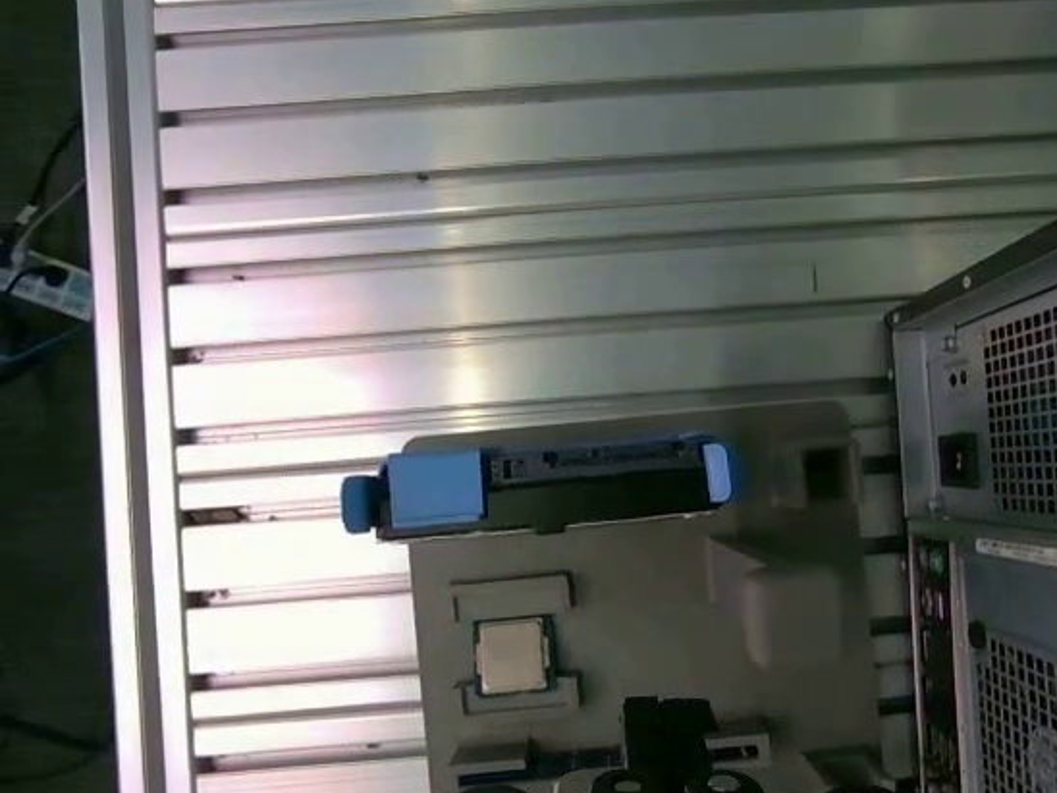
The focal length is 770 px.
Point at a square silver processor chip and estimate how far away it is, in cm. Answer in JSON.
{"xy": [512, 647], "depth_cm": 35.8}
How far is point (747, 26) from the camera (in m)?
0.39
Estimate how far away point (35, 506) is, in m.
1.18
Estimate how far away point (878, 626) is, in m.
0.38
